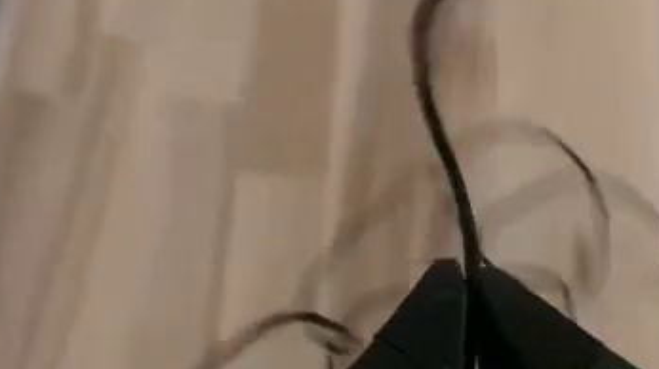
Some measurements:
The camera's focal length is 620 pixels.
- What's the camera depth reading for pixel (19,42) (centimeters)? Number only.
= 34.7
- What's the camera's distance to pixel (589,282) (centimeters)? Number only.
= 28.6
- How much distance separates the camera from pixel (372,212) (centimeters)? Number only.
= 30.5
- I'd like the distance from the camera to pixel (197,242). Measure in centimeters. Number only.
= 30.7
